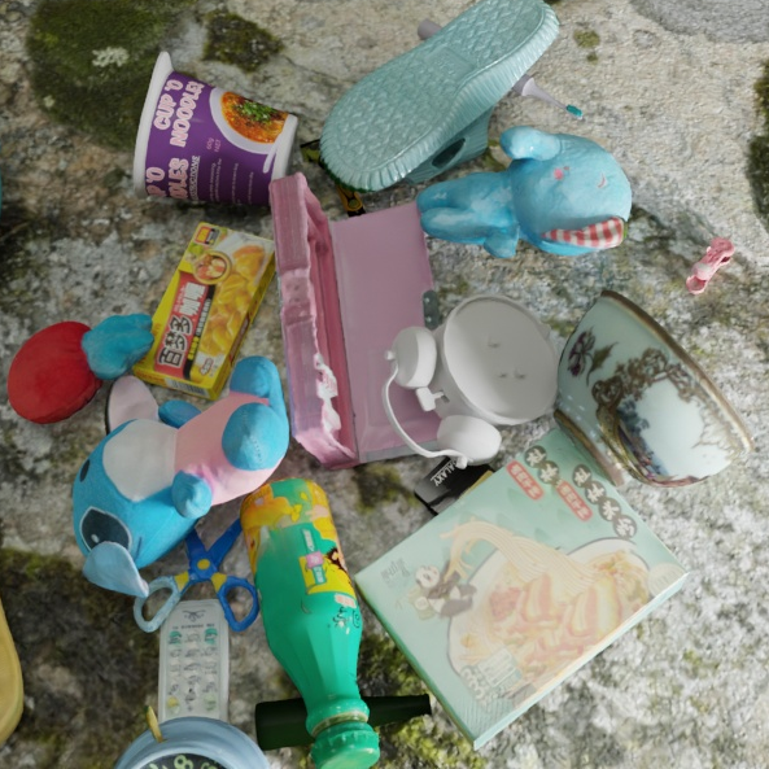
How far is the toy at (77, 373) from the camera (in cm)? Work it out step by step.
Opposite edges: (19, 415), (149, 315)
Actual span: about 13.4 cm
Span in the image = sqrt((149 - 19)^2 + (415 - 315)^2) = 164 px
Focal length: about 1190 px
Distance from the camera = focal length * actual span / span in the image = 1190 * 13.4 / 164 = 97.2 cm
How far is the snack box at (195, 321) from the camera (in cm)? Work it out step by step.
Opposite edges: (241, 231), (171, 389)
Actual span: about 14.7 cm
Span in the image = sqrt((241 - 171)^2 + (389 - 231)^2) = 173 px
Distance from the camera = focal length * actual span / span in the image = 1190 * 14.7 / 173 = 101.1 cm
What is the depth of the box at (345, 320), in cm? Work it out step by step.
Opposite edges: (302, 174), (328, 469)
Actual span: about 23.7 cm
Span in the image = sqrt((328 - 302)^2 + (469 - 174)^2) = 296 px
Distance from the camera = focal length * actual span / span in the image = 1190 * 23.7 / 296 = 95.3 cm
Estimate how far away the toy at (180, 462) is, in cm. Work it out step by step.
Opposite edges: (78, 547), (272, 361)
Actual span: about 20.1 cm
Span in the image = sqrt((272 - 78)^2 + (547 - 361)^2) = 269 px
Distance from the camera = focal length * actual span / span in the image = 1190 * 20.1 / 269 = 88.9 cm
